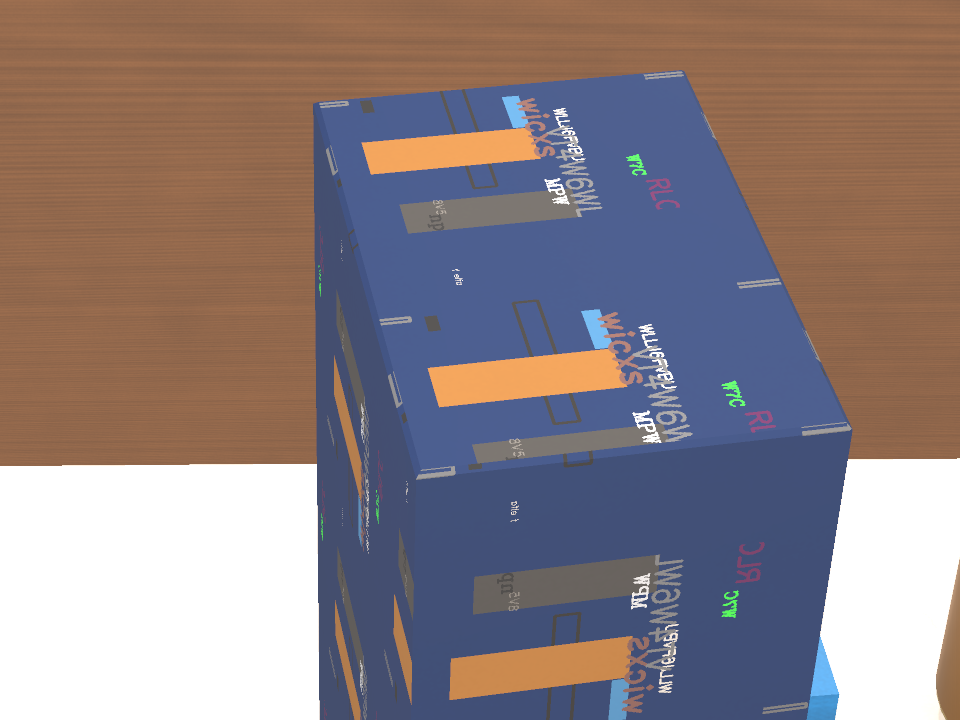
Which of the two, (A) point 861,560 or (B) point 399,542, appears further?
(A) point 861,560

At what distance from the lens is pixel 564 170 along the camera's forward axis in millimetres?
408

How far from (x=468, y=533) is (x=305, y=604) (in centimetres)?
22.8

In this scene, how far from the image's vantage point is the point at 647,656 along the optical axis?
0.386 m

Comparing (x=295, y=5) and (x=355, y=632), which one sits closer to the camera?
(x=355, y=632)

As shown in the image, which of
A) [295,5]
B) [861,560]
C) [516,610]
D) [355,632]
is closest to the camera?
[516,610]

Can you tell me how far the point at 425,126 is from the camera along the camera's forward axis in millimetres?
416

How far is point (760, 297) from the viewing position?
1.265ft

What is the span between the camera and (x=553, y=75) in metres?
0.946

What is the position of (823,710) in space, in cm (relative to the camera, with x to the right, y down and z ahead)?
(6.8, 7.0, 53.2)

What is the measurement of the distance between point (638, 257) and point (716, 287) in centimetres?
1.3

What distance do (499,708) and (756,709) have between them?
40mm

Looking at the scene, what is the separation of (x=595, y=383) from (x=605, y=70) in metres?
0.586

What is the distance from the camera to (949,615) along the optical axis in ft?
1.817

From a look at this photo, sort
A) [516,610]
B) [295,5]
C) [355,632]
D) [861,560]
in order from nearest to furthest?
[516,610], [355,632], [861,560], [295,5]

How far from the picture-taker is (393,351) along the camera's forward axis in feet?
1.225

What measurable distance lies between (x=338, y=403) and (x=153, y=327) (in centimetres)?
58.9

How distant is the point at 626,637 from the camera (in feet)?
1.254

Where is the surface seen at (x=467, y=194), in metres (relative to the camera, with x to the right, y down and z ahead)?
(-0.002, -0.025, 0.403)

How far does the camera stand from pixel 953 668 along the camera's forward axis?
1.807 ft

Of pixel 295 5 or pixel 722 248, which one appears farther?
pixel 295 5

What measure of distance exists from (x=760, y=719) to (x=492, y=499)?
67mm

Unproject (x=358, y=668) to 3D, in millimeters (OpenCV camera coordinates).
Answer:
(-20, 51, 440)
